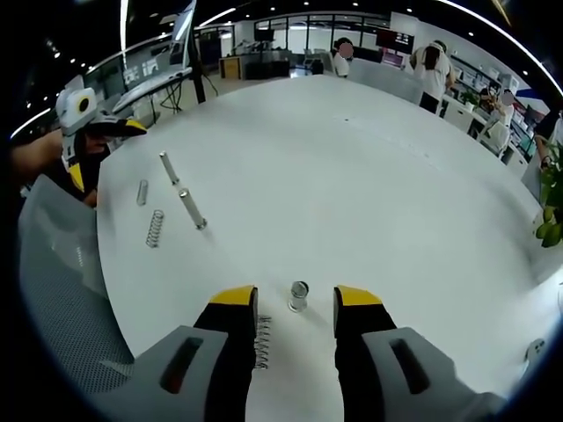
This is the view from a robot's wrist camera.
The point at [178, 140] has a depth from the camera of 37 cm.
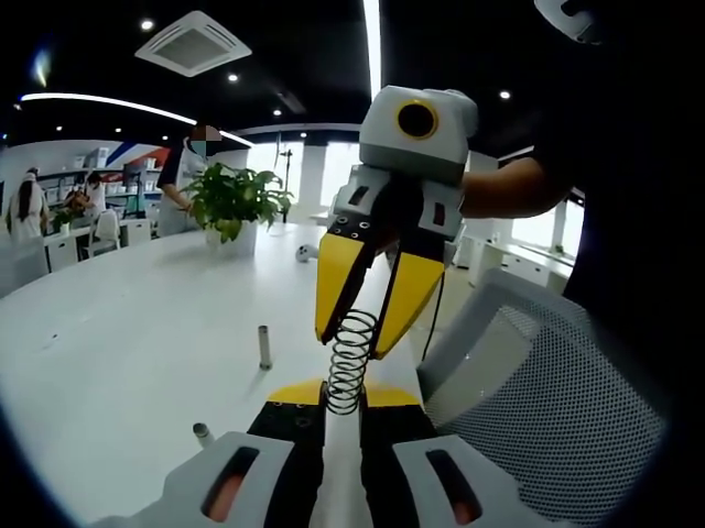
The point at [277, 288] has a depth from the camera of 51 cm.
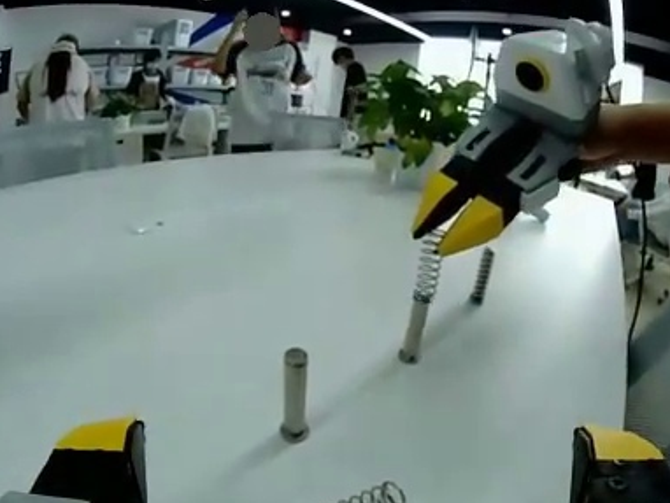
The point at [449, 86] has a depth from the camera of 81 cm.
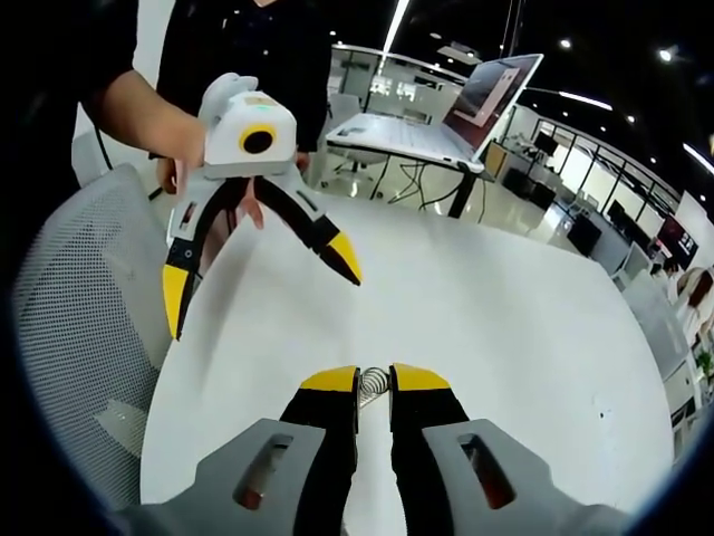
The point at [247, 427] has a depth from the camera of 14 cm.
